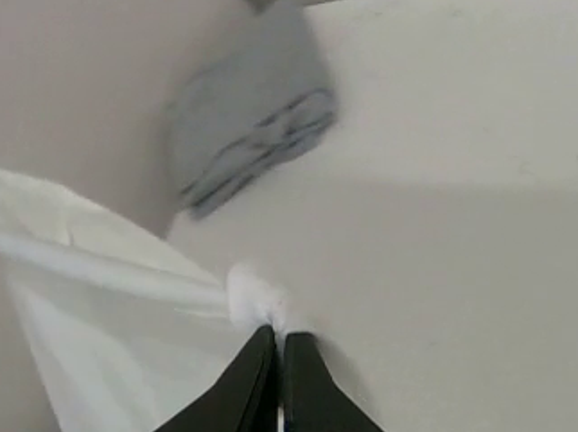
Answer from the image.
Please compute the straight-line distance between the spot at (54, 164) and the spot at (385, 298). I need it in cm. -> 42.5cm
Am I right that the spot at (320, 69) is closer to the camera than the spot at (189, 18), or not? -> yes
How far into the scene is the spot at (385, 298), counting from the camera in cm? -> 57.3cm
